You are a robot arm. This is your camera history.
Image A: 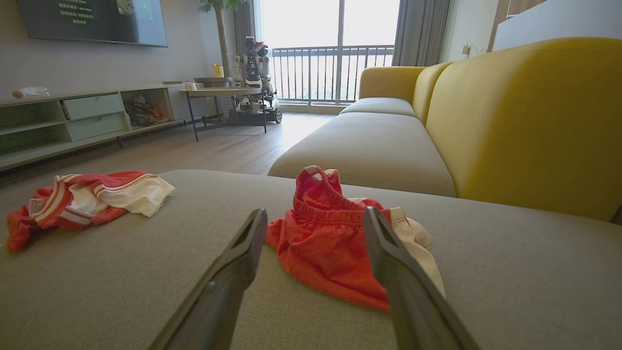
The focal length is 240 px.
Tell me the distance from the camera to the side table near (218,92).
Its depth is about 2.30 m.
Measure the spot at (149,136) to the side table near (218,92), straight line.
It's about 1.00 m.
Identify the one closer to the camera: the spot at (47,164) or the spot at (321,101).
The spot at (47,164) is nearer the lens.
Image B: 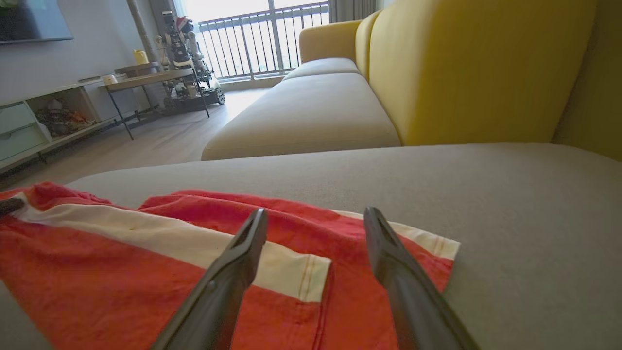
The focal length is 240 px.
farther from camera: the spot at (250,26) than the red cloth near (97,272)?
Yes.
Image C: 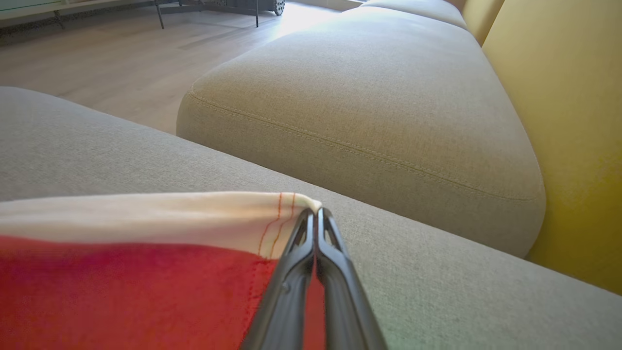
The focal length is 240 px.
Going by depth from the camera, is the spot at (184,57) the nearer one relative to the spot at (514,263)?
No.
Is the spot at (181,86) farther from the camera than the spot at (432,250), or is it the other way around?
Looks like the spot at (181,86).
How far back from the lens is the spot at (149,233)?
Estimated at 0.14 m.
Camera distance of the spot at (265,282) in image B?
0.19 m from the camera.
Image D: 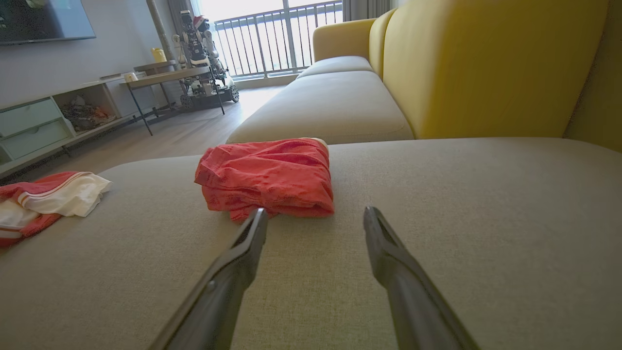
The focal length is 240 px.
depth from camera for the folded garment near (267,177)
Approximately 0.26 m.
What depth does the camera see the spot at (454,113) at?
It's roughly 0.56 m from the lens.
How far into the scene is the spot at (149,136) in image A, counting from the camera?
Depth: 2.61 m.
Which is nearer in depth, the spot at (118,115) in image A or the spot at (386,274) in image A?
I'd say the spot at (386,274) in image A.
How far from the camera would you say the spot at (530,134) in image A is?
Somewhere near 0.51 m.
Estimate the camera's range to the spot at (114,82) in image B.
Looks like 1.97 m.
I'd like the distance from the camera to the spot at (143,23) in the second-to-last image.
Its depth is about 1.82 m.
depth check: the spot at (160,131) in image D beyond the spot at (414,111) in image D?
Yes.
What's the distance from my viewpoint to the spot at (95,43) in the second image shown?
Close to 2.47 m.
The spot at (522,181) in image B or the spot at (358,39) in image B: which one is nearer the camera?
The spot at (522,181) in image B is closer to the camera.
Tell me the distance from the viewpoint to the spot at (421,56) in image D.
It's 0.63 m away.
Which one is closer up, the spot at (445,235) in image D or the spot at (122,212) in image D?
The spot at (445,235) in image D is the nearer one.
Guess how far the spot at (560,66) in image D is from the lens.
0.46 m, roughly.
